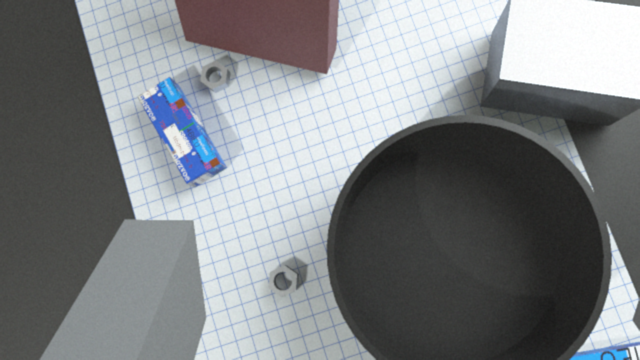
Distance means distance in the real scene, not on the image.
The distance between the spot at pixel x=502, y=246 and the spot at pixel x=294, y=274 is 14 cm.
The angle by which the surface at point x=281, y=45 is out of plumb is 22 degrees.
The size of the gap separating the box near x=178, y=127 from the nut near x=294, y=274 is 8 cm.
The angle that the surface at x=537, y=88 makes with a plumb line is 1 degree.
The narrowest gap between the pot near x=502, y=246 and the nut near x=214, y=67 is 12 cm.
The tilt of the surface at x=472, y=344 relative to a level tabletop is 0 degrees.
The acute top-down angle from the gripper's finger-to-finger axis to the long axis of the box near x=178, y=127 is 59 degrees.
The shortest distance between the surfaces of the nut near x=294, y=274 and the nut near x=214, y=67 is 14 cm.
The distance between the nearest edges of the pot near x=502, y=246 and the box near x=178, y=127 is 9 cm.
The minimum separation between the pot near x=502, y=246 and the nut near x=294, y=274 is 3 cm.
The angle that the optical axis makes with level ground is 80 degrees.
